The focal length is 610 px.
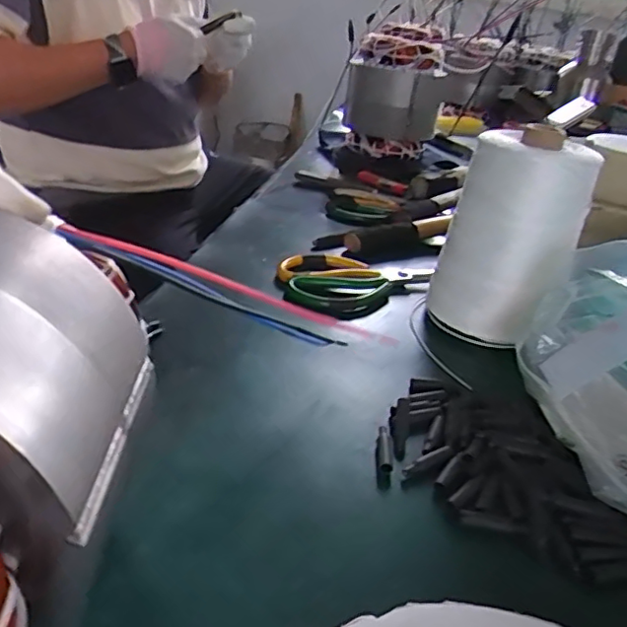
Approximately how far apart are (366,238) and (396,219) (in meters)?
0.05

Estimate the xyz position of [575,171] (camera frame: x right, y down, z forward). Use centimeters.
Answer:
(18.9, -10.3, 44.0)

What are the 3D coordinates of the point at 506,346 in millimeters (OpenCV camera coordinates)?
(156, 27, 493)

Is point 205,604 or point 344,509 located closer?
point 205,604

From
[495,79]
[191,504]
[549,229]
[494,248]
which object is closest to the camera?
[191,504]

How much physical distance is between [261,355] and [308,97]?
2098mm

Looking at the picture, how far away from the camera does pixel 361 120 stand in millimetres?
1020

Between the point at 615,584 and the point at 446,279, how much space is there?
27.7cm

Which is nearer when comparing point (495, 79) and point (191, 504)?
point (191, 504)

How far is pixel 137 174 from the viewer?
1.02 meters

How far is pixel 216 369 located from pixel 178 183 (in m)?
0.69

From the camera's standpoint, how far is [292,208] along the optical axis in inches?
30.37

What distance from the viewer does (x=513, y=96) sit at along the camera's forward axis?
1.12 m

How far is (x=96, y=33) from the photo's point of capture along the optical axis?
91.2cm

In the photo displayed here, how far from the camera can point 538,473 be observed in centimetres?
36.6

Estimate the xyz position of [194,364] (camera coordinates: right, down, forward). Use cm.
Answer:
(-8.7, 3.7, 44.6)

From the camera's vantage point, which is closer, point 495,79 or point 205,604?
point 205,604

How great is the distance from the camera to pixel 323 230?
70.8 cm

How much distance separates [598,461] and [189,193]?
96.8cm

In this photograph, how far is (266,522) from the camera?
333 millimetres

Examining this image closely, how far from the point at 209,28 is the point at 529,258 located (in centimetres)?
66.7

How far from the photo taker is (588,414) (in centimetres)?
36.7

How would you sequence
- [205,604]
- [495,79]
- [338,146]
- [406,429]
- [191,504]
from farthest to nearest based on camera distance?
1. [495,79]
2. [338,146]
3. [406,429]
4. [191,504]
5. [205,604]
